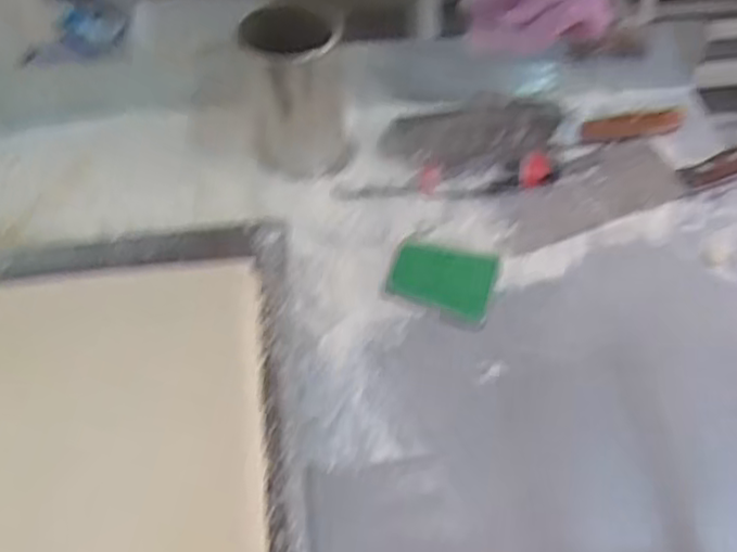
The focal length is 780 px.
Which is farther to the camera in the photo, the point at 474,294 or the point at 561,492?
the point at 474,294

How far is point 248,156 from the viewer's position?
78.5 cm

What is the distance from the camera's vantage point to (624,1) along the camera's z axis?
2001mm

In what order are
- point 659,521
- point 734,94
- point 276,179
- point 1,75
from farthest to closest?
point 734,94 → point 1,75 → point 276,179 → point 659,521

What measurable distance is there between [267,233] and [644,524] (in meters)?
0.391

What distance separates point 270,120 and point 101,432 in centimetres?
32.9

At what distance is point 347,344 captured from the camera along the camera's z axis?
67.6cm

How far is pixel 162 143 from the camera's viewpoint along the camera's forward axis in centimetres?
78.3

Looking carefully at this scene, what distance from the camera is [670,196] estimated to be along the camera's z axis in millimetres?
785

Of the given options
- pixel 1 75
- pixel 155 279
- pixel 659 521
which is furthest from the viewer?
pixel 1 75

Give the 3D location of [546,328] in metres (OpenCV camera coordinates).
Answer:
(0.159, 0.046, 0.682)

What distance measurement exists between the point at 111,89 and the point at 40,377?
1.257 ft

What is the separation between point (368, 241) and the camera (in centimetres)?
76.4

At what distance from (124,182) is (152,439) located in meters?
0.286

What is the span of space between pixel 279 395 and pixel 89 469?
141mm

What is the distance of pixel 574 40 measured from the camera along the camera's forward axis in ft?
2.699

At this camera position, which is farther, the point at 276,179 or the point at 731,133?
the point at 731,133

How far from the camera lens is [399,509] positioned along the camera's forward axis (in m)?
0.589

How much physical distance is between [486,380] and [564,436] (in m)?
0.080

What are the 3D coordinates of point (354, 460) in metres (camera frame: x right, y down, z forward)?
(-0.010, 0.146, 0.618)

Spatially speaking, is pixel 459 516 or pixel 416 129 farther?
pixel 416 129

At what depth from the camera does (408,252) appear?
2.401 ft

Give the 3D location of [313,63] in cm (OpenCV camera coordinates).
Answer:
(-4.9, -19.1, 71.0)
